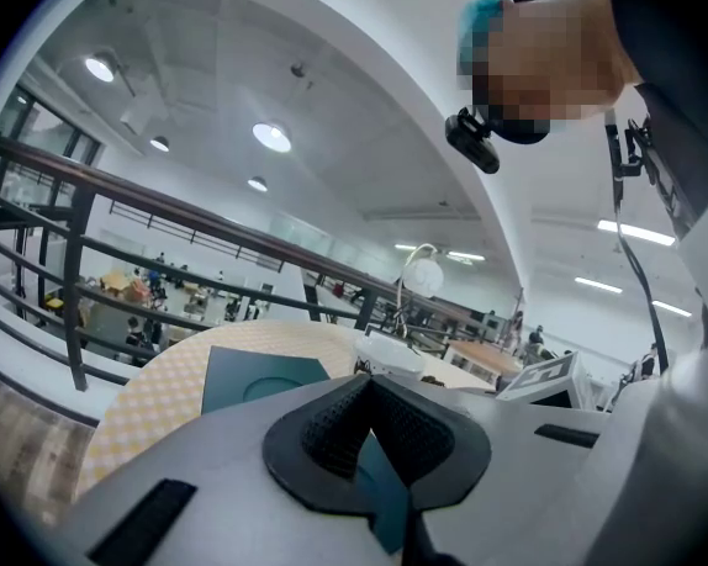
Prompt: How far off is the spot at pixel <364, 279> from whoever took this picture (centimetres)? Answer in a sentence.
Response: The camera sees the spot at pixel <364, 279> at a depth of 93 centimetres.

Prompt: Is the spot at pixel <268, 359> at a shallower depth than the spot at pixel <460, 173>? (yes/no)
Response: Yes

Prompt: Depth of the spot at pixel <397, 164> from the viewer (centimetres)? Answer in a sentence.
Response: The scene depth at the spot at pixel <397, 164> is 306 centimetres.

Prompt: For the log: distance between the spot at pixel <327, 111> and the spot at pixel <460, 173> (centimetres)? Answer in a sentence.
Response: A string stretched from the spot at pixel <327, 111> to the spot at pixel <460, 173> would measure 237 centimetres.

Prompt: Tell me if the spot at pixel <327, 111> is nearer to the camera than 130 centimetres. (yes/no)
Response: No

